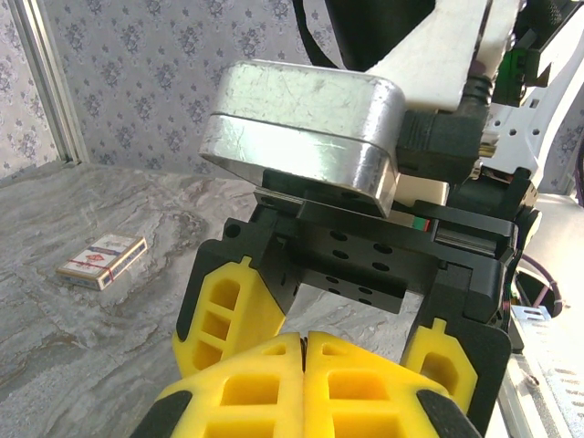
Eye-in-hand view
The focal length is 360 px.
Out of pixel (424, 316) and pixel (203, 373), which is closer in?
pixel (203, 373)

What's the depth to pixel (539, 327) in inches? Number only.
14.7

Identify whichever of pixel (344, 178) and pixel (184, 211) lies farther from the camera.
pixel (184, 211)

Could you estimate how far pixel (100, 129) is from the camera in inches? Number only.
30.5

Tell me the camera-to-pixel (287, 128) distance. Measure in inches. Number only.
3.2

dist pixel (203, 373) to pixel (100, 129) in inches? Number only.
33.3

